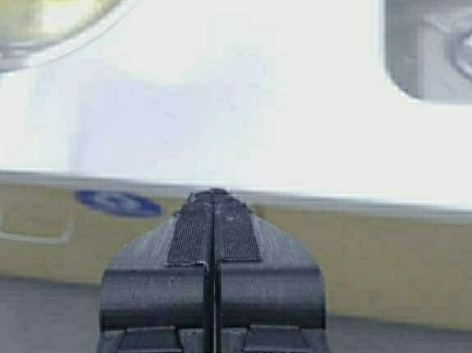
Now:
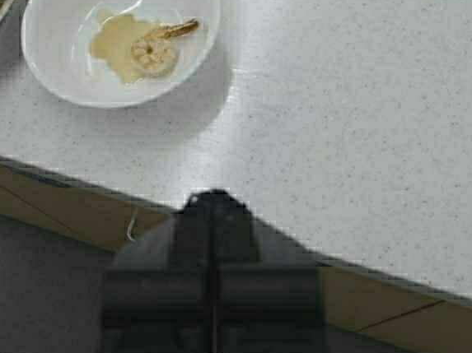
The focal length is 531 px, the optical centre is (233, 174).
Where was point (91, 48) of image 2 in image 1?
out of view
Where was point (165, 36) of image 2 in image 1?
out of view
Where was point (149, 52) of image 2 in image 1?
out of view
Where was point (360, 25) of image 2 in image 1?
out of view
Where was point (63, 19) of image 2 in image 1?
out of view
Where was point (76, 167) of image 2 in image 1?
out of view
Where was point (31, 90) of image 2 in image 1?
out of view
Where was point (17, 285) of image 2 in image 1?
out of view
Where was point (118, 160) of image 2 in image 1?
out of view
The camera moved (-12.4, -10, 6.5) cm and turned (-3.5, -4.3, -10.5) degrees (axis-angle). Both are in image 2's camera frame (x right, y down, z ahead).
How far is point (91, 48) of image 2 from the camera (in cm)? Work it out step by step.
In image 1: out of view, so can't triangulate
Depth by eye ≈ 40.2 cm
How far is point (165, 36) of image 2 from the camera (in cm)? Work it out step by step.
In image 1: out of view, so can't triangulate
Depth by eye ≈ 39.4 cm
